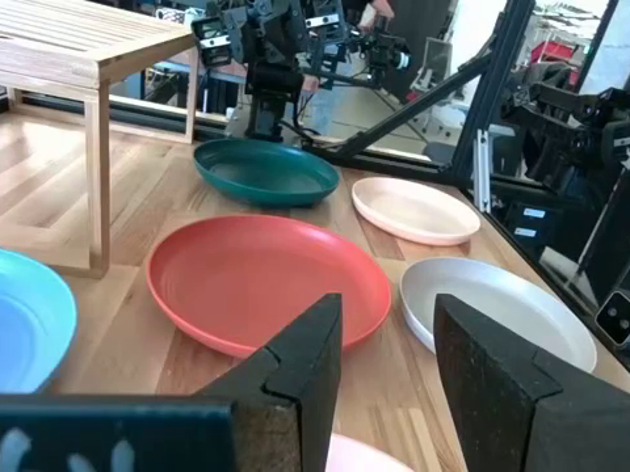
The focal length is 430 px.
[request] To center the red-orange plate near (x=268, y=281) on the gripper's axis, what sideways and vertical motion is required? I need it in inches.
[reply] left 3.6 inches, down 4.5 inches
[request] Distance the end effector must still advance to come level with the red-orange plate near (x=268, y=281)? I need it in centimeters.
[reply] 25.8 centimeters
